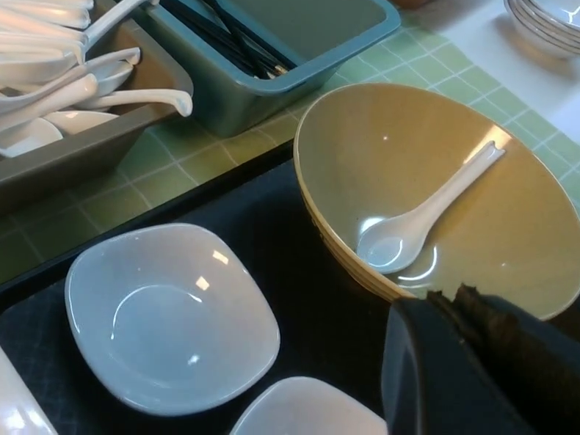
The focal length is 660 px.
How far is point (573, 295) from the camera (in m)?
0.422
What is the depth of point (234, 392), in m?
0.392
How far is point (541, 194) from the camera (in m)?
0.491
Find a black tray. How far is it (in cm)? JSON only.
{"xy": [330, 315], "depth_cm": 47.7}
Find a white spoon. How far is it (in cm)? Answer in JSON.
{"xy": [392, 239], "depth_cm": 51.6}
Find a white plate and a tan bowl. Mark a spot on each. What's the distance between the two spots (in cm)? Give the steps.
White plate: at (170, 316), depth ≈ 44.1 cm
Tan bowl: at (389, 136), depth ≈ 53.9 cm
Offset in the image plane ≈ 21.5 cm
Depth offset = 53.9 − 44.1 = 9.8 cm
Total distance = √(offset in the image plane² + depth offset²) = √(21.5² + 9.8²) = 23.6 cm
